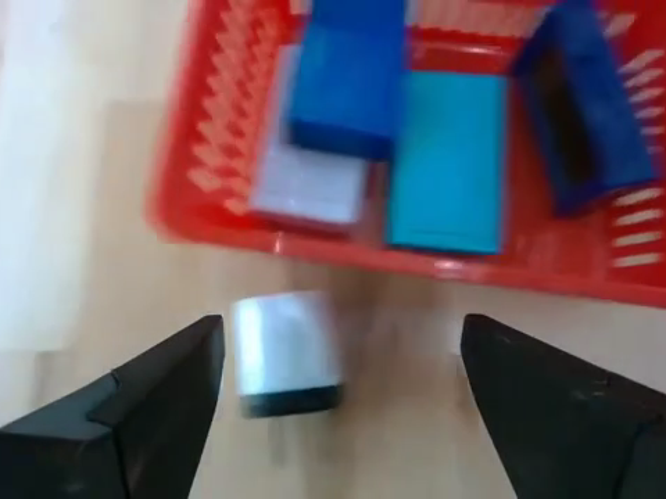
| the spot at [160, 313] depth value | 15.3 cm. |
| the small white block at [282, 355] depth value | 12.1 cm. |
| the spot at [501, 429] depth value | 9.2 cm. |
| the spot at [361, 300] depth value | 15.5 cm. |
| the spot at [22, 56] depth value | 17.1 cm. |
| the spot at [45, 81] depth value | 16.9 cm. |
